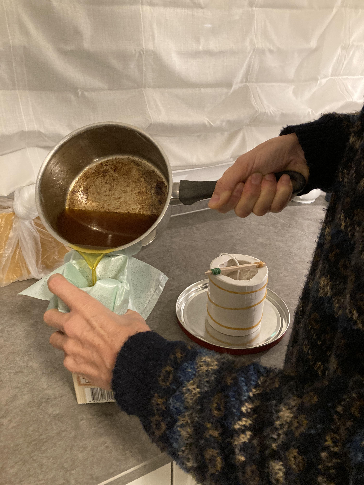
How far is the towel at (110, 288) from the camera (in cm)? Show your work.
Edge pixels: (19, 292), (154, 306)
Physical size ≈ 15.2 cm
Size in the image = √((154 - 19)² + (306 - 292)²) = 136 px
Focal length ≈ 390 px
Distance = focal length × physical size / size in the image = 390 × 15.2 / 136 = 43.6 cm
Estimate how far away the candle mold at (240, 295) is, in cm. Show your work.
Edge pixels: (237, 254), (237, 336)
Physical size ≈ 11.8 cm
Size in the image = 336 - 254 = 82 px
Distance = focal length × physical size / size in the image = 390 × 11.8 / 82 = 56.1 cm
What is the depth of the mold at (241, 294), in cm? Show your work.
Edge pixels: (237, 253), (237, 336)
Physical size ≈ 11.8 cm
Size in the image = 336 - 253 = 83 px
Distance = focal length × physical size / size in the image = 390 × 11.8 / 83 = 55.4 cm
